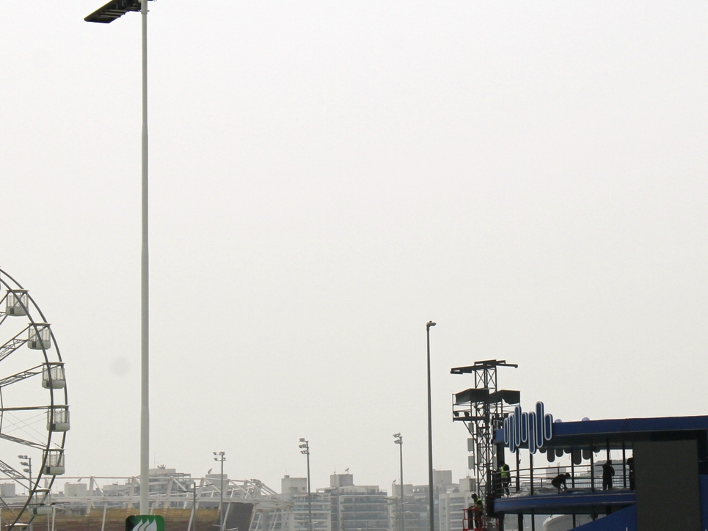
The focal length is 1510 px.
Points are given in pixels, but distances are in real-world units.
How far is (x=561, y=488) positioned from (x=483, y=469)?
4.24 m

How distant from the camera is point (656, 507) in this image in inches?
1895

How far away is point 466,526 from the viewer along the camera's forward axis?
57.0 metres

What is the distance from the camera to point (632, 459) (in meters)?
50.7

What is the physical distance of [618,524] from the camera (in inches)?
1928

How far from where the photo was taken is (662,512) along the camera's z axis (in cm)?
4802

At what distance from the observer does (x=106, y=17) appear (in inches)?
810

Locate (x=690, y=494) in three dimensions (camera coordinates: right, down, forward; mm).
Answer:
(10874, 7419, 47990)

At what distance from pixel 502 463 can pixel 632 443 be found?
7.32 metres

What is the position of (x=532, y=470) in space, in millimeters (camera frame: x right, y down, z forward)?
(6542, 7535, 54880)

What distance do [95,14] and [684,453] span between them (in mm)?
32454

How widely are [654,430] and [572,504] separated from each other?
16.2 feet

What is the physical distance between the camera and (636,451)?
4896 centimetres

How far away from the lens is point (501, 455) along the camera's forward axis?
5678 cm

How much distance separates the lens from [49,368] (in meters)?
64.7

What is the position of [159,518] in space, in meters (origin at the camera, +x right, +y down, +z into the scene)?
(-2.44, 3.19, 19.08)
